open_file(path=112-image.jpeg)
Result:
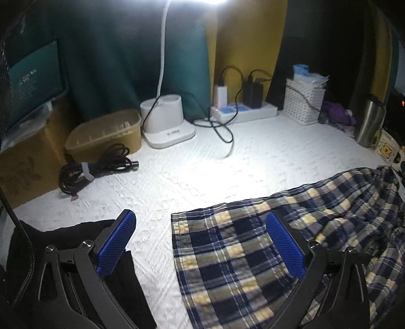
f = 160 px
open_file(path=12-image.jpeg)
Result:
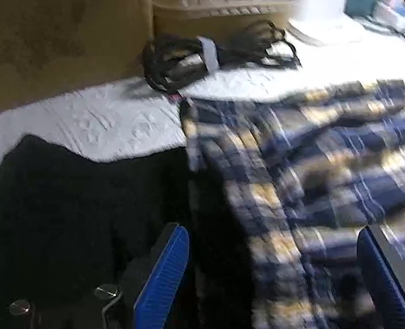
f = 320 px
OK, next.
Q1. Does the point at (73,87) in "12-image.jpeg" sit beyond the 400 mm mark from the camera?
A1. Nope.

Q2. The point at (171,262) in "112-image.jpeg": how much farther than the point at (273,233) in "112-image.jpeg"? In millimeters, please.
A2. 55 mm.

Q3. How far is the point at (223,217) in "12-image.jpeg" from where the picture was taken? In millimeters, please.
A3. 146 mm.

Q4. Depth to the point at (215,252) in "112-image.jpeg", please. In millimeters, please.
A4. 147 mm.

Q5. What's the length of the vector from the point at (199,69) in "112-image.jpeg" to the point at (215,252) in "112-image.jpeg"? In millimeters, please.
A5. 307 mm.

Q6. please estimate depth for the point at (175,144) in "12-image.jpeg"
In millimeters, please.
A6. 229 mm.

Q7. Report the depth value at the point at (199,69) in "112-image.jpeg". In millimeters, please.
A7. 263 mm.

